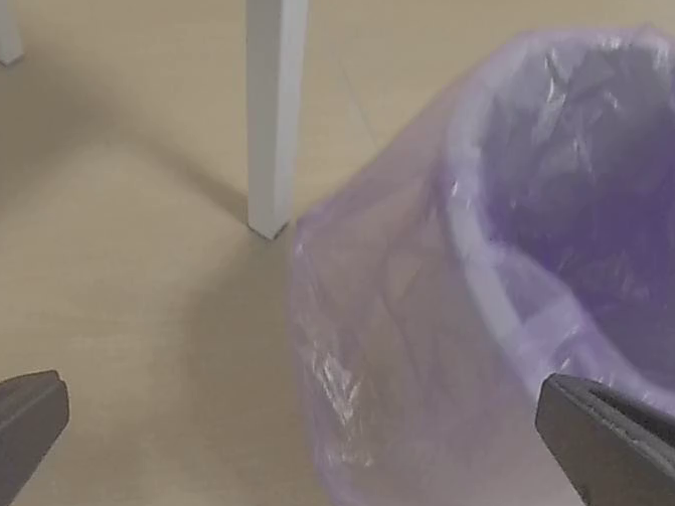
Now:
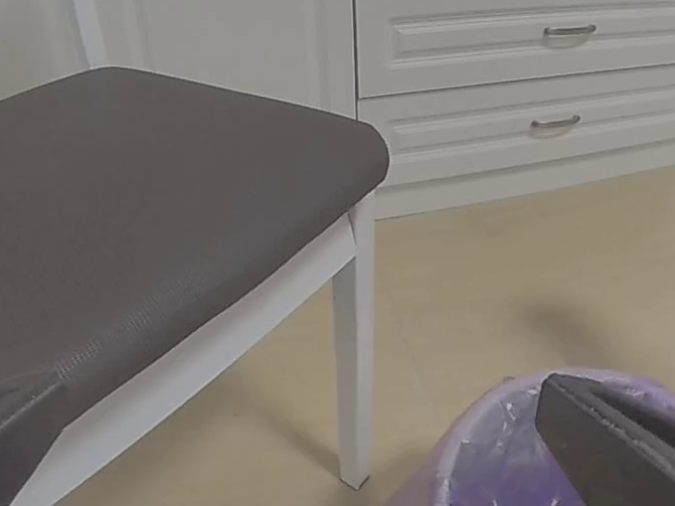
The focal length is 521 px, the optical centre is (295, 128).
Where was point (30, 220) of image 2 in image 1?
out of view
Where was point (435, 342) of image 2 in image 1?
[375, 67]
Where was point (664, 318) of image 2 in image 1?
hidden
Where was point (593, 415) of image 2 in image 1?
on the gripper
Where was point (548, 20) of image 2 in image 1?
out of view
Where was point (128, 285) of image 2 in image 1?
out of view
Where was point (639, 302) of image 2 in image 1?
hidden
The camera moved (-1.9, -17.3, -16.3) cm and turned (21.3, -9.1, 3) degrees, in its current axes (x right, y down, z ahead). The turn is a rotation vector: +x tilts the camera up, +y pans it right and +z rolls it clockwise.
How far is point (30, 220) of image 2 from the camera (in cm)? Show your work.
In image 1: out of view, so can't triangulate
Estimated depth ≈ 27.0 cm
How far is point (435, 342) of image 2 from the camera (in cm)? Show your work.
In image 1: (375, 67)
Lens distortion: too large to triangulate
Estimated depth ≈ 70.7 cm
